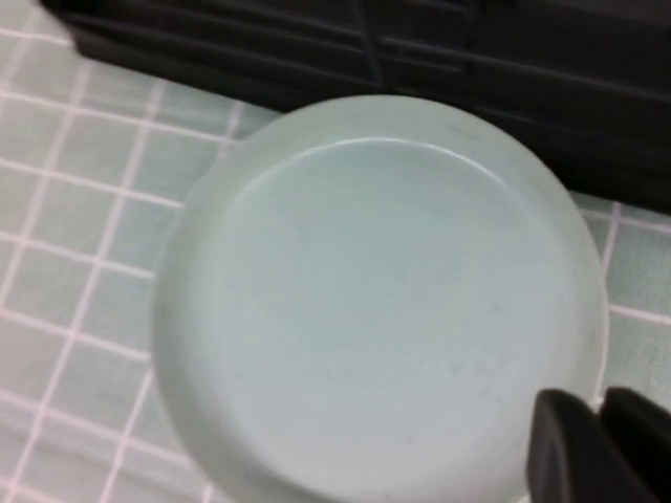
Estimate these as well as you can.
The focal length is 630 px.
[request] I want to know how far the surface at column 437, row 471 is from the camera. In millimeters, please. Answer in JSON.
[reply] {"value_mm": 275}
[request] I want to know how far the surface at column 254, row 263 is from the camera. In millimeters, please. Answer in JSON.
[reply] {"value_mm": 315}
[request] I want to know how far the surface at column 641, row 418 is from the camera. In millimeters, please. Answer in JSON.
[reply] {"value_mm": 99}
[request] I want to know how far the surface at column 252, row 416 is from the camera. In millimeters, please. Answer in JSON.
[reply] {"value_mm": 300}
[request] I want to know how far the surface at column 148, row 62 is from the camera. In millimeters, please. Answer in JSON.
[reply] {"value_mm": 360}
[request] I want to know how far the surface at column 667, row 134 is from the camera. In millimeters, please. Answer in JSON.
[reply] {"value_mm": 284}
